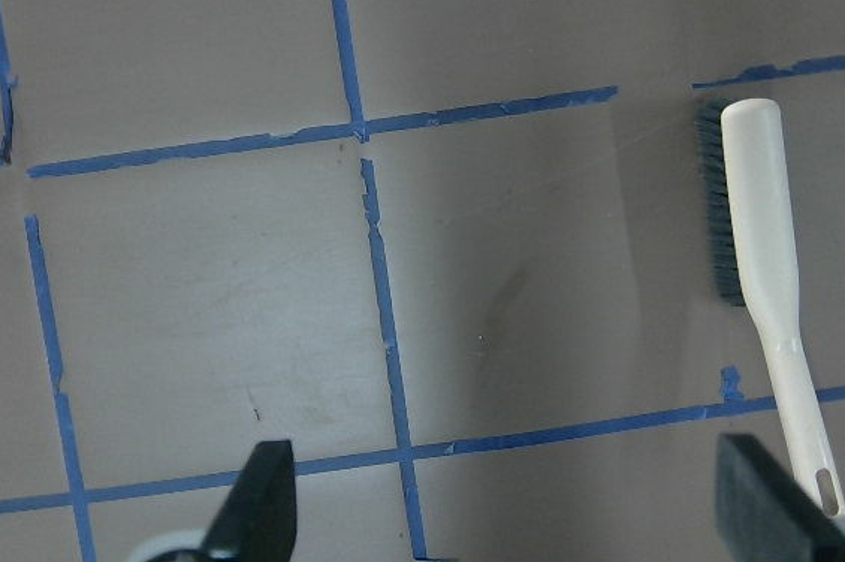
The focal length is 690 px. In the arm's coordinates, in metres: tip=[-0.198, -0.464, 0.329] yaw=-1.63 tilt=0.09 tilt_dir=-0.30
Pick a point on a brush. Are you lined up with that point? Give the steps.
Brush: at (739, 133)
Spot straight below the gripper: (458, 276)
Error right in the image ≈ 0.179 m
Error up in the image ≈ 0.095 m
Image right, in the arm's axes = (cos(yaw), sin(yaw)) = (cos(-1.63), sin(-1.63)) = (-0.059, -0.998)
Image up, in the arm's axes = (-sin(yaw), cos(yaw)) = (0.998, -0.059)
Move = error right · image right + error up · image up = 0.179 · (-0.059, -0.998) + 0.095 · (0.998, -0.059) = (0.084, -0.184) m
Goal = tip + move = (-0.198, -0.464) + (0.084, -0.184) = (-0.114, -0.648) m
Distance to move = √(0.084² + (-0.184)²) = 0.202 m
Lined up (within 0.02 m)? 0.202 ≥ 0.02, so no
